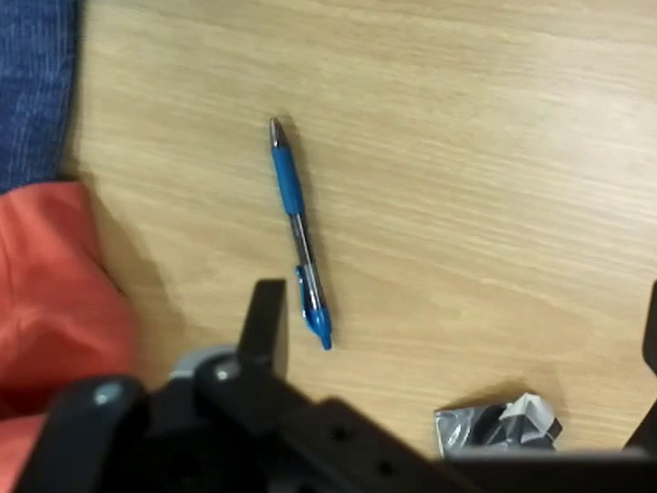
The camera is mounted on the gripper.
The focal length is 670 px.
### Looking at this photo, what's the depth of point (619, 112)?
approximately 35.8 centimetres

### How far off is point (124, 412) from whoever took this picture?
approximately 10.3 centimetres

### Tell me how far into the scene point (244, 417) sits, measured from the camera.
approximately 10.3 centimetres

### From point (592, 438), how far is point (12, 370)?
approximately 35.1 centimetres

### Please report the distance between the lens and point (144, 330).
approximately 41.0 centimetres

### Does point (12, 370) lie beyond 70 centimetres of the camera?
no

